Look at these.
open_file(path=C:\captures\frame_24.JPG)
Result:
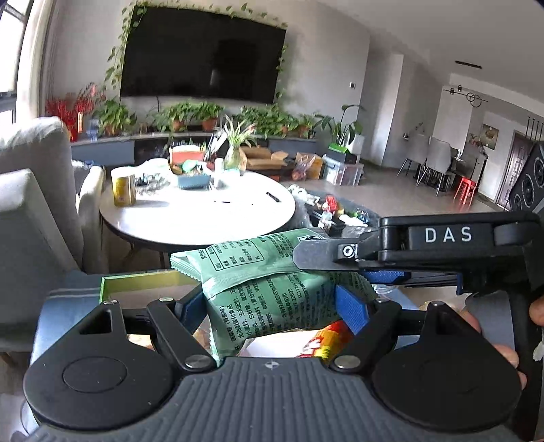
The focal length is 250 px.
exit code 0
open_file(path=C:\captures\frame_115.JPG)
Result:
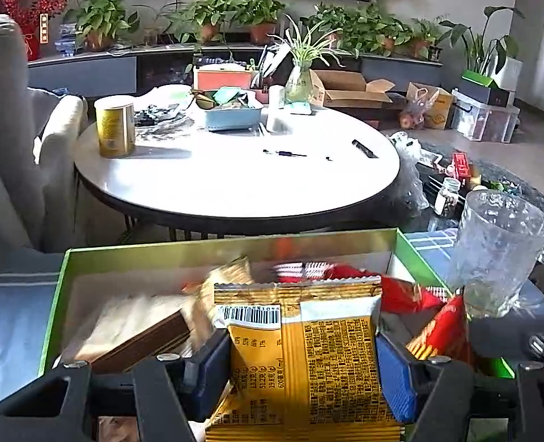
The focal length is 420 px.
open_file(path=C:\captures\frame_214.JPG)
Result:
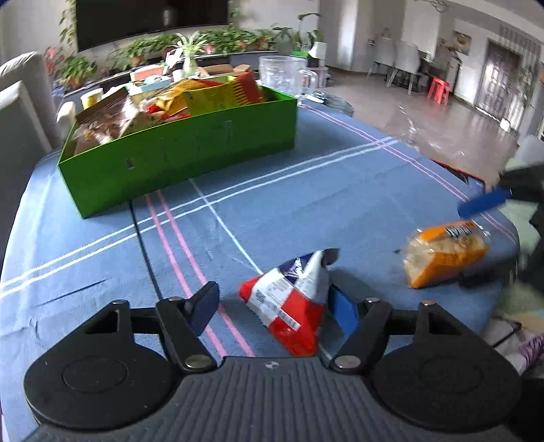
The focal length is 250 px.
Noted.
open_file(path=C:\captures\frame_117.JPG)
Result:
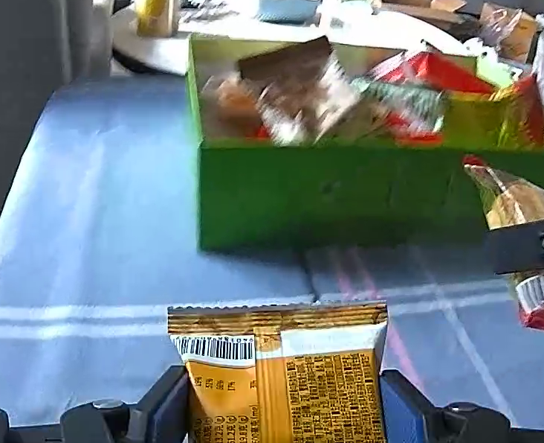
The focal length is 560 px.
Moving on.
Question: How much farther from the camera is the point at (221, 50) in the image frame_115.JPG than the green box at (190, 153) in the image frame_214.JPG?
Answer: 189.5 centimeters

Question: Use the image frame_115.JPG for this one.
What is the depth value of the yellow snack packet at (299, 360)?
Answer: 13.4 centimeters

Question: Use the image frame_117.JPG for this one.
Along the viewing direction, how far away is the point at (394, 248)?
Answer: 33.6 centimeters

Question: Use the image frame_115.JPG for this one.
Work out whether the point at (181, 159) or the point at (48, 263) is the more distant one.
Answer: the point at (181, 159)

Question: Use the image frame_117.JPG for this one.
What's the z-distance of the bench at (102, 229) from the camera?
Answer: 32.7 centimeters

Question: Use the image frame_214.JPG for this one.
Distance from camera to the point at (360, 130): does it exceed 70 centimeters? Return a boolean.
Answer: false

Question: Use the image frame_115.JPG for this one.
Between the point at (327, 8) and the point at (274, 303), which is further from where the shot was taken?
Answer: the point at (327, 8)

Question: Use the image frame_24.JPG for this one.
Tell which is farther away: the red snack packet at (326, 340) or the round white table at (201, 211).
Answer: the round white table

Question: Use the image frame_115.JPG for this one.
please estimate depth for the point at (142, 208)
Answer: 68.8 centimeters

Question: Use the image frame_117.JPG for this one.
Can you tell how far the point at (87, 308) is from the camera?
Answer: 27.0 centimeters

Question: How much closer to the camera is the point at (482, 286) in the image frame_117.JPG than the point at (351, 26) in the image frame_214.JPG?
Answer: 281.1 centimeters

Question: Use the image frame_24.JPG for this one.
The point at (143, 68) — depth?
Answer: 173.7 centimeters

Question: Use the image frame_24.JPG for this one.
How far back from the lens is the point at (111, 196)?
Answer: 79.9 centimeters

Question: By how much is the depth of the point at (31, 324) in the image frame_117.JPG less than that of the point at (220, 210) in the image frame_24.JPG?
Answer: 56.9 centimeters

